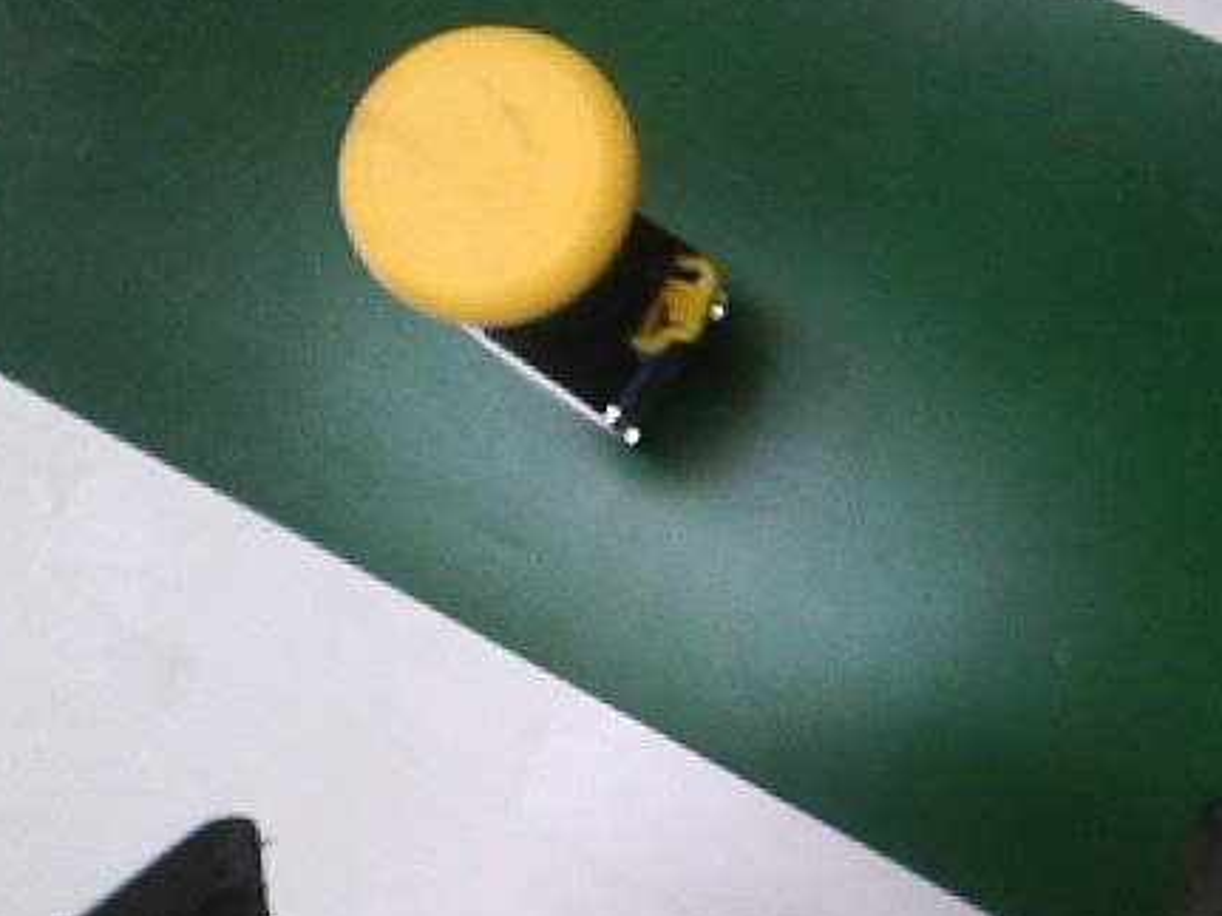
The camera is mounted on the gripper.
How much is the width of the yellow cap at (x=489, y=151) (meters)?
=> 0.031m.
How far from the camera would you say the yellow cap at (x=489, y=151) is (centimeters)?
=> 14.5cm.
